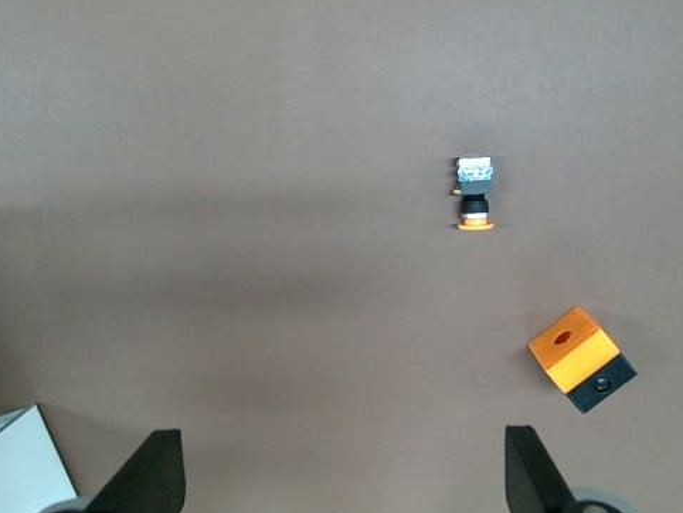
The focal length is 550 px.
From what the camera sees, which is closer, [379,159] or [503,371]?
[379,159]

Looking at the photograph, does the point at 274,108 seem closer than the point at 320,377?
Yes

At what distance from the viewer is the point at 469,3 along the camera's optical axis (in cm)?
53.8

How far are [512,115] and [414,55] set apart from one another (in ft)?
0.392

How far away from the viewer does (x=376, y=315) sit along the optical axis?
62.5cm

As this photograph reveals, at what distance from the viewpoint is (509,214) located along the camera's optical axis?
58.4cm

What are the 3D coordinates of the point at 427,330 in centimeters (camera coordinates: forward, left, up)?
(62.4, -9.8, -8.5)

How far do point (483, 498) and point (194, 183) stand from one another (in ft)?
1.662

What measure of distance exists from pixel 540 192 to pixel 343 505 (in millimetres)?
446

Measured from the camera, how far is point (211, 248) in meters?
0.624

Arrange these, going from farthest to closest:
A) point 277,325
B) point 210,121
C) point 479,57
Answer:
1. point 277,325
2. point 210,121
3. point 479,57

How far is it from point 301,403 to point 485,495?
253mm

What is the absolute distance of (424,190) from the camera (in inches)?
23.10

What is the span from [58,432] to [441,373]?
1.539 feet

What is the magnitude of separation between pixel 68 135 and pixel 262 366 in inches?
13.10

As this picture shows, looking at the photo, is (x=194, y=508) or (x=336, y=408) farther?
(x=194, y=508)

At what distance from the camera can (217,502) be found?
0.700 m

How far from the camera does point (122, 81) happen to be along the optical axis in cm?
58.9

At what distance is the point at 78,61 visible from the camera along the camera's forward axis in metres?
0.589

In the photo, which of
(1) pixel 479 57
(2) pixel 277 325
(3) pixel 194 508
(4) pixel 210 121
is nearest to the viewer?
(1) pixel 479 57

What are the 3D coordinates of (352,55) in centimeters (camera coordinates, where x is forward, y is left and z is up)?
(56.1, -1.1, 20.8)

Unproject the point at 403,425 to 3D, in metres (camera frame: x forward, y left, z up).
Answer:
(0.654, -0.074, -0.201)

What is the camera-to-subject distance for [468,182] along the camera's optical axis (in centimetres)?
55.3
